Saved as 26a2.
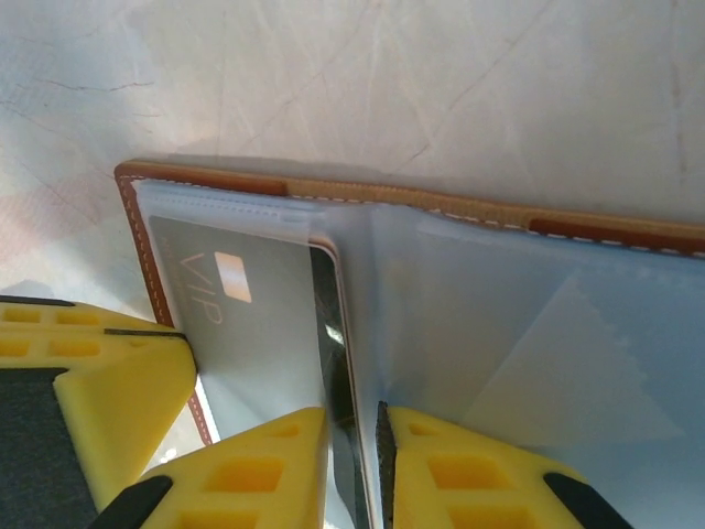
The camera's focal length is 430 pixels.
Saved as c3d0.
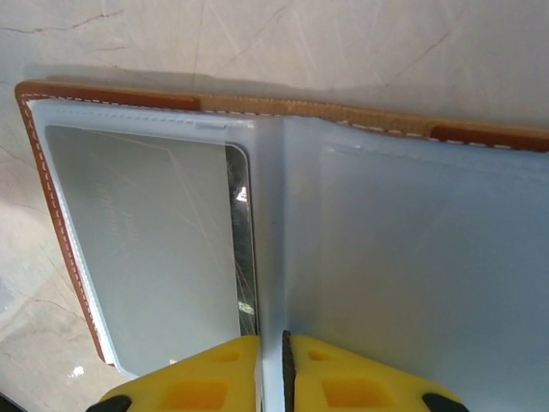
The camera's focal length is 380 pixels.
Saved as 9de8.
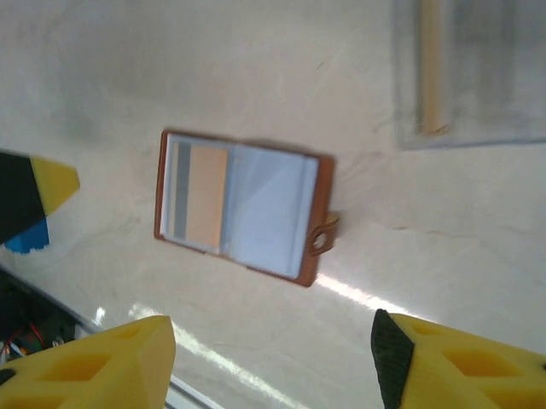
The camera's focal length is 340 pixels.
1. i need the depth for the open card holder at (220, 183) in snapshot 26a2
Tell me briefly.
Approximately 9.3 cm.
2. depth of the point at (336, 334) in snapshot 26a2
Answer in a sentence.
Its depth is about 8.6 cm.
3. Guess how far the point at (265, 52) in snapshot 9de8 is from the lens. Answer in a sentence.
The camera is 25.3 cm from the point at (265, 52) in snapshot 9de8.
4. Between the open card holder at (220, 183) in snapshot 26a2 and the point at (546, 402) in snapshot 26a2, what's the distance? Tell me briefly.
7.6 cm
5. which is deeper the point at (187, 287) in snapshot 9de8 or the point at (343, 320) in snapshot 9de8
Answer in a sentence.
The point at (187, 287) in snapshot 9de8 is the more distant one.
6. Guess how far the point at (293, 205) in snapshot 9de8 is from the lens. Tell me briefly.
Looks like 25.5 cm.
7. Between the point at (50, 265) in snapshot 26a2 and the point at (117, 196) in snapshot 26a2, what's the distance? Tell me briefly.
Approximately 8.0 cm.
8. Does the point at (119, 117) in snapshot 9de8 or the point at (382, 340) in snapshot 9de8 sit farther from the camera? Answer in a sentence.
The point at (119, 117) in snapshot 9de8 is the more distant one.
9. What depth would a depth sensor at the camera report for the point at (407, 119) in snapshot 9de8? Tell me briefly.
22.0 cm.
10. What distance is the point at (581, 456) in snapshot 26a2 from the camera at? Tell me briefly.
7.3 cm from the camera.
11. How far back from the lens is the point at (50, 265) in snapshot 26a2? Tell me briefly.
Somewhere near 17.4 cm.
